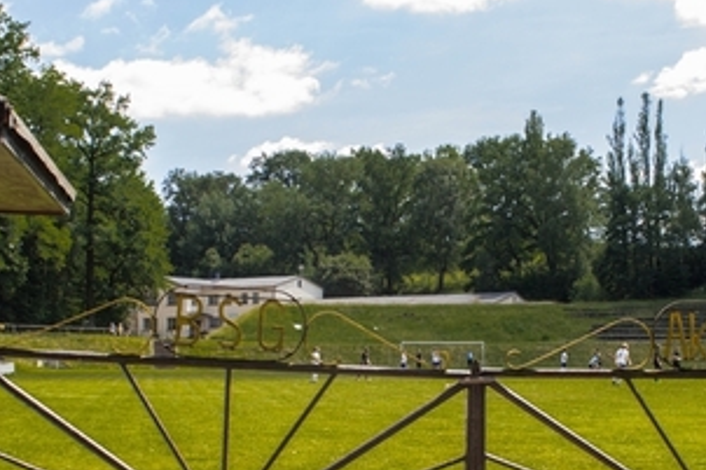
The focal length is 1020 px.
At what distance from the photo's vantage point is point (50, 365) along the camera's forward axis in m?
39.3

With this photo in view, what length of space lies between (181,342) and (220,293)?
1.27 feet

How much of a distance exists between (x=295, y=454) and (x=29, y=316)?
44339 mm

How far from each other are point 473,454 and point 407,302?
73569 mm

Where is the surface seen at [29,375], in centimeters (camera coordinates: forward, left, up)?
(3351, 1038, -455)

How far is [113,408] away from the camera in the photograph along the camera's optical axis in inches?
891

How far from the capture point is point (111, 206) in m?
56.7

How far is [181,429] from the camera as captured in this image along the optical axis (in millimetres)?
18865

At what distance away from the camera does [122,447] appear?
16.2 meters

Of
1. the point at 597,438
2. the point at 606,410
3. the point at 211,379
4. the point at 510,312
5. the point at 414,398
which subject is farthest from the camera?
the point at 510,312

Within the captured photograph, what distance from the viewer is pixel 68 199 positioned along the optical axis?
22.4ft

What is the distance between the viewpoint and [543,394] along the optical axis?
1166 inches

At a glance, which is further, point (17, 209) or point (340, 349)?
point (340, 349)

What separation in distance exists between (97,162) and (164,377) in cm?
2469

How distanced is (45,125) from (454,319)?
1237 inches

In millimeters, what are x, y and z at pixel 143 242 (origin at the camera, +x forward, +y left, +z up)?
(57979, 11555, -456)

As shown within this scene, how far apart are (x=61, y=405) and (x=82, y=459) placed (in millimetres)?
8687

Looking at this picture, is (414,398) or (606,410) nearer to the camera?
(606,410)

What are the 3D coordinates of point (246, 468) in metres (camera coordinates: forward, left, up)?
(14.55, 1.51, -3.34)

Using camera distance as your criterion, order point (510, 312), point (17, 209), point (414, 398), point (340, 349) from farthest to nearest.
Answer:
point (510, 312) → point (340, 349) → point (414, 398) → point (17, 209)

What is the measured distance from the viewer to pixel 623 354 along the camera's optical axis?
16.5 meters

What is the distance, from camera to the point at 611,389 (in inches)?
1193

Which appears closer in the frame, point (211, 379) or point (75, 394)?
point (75, 394)
